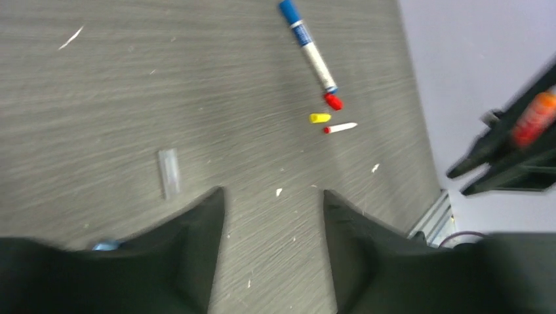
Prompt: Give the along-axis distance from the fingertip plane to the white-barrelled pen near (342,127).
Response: around 0.23 m

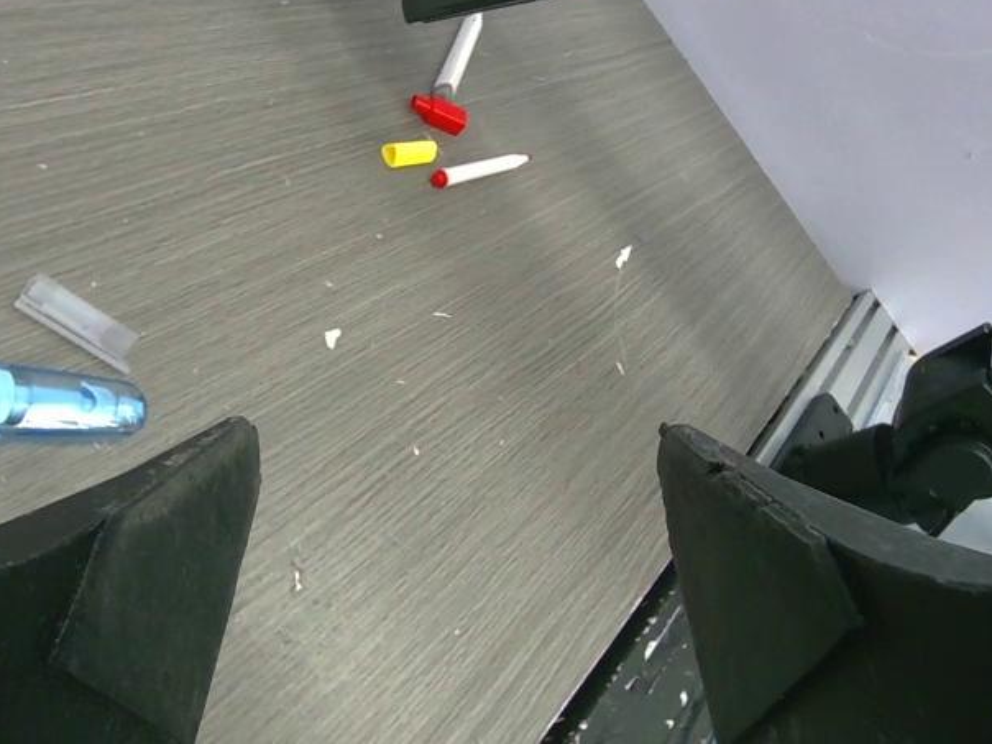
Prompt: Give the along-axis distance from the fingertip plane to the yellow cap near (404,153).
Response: around 0.25 m

